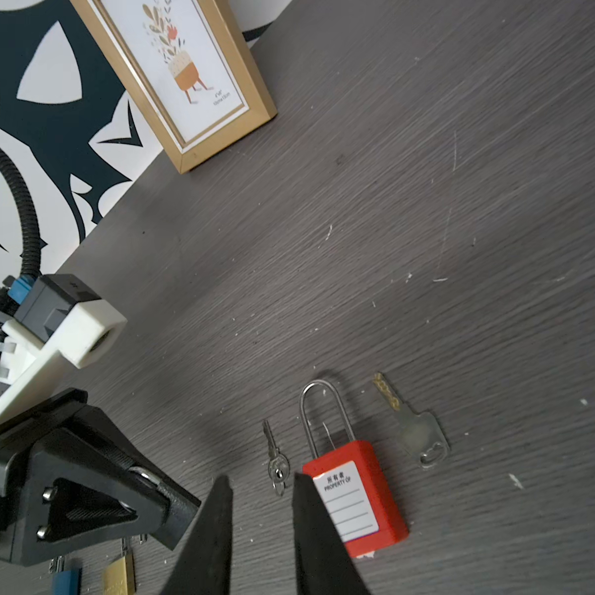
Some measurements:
Q: Is the red padlock within 4 cm of the gripper's fingertips, taking the shortest straight path?
A: no
Q: Hey, if I nudge the gripper 3 cm forward, are the fingertips going to end up short of the small silver key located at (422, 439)?
A: yes
Q: If the camera stays put, does the small silver key need to go right or left to end up horizontally centred?
A: left
